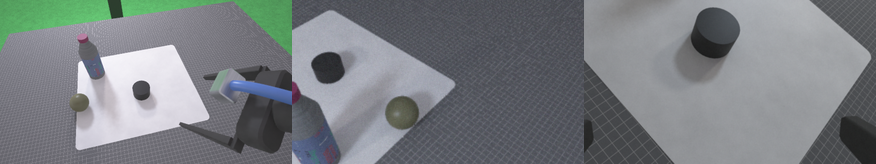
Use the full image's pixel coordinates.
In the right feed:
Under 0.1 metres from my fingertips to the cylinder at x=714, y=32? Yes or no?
No

